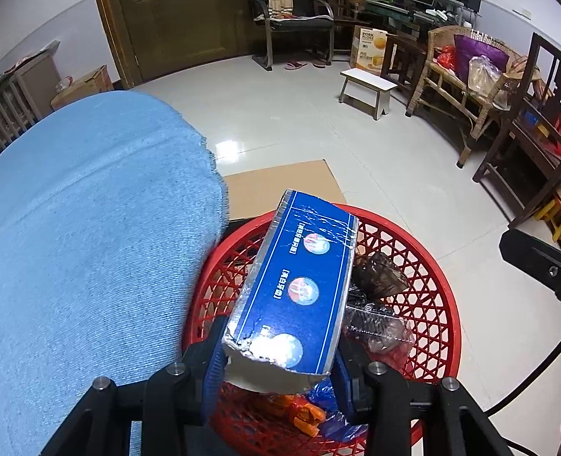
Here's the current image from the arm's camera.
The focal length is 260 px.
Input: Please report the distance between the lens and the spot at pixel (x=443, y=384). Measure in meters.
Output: The z-distance from the camera to the spot at pixel (x=443, y=384) is 0.055 meters.
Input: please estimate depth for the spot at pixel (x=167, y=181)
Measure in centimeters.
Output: From the lens, the spot at pixel (x=167, y=181) is about 19.4 centimeters away.
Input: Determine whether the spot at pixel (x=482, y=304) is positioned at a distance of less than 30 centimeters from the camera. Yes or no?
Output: no
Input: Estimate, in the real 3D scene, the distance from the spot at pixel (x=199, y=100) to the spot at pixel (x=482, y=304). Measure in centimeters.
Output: Straight-line distance, the spot at pixel (x=199, y=100) to the spot at pixel (x=482, y=304): 188.8 centimeters.
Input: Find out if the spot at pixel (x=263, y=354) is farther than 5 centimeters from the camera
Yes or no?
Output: yes
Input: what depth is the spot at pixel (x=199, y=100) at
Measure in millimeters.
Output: The camera sees the spot at pixel (x=199, y=100) at a depth of 1495 millimeters.
